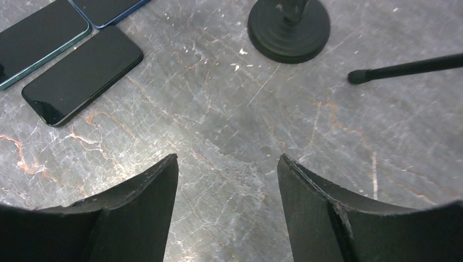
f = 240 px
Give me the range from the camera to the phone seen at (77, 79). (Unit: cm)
29.9 cm.
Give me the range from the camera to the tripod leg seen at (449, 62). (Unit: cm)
21.2 cm.
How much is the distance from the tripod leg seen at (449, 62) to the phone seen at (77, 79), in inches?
15.8 in.
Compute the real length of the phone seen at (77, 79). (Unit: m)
0.146 m.
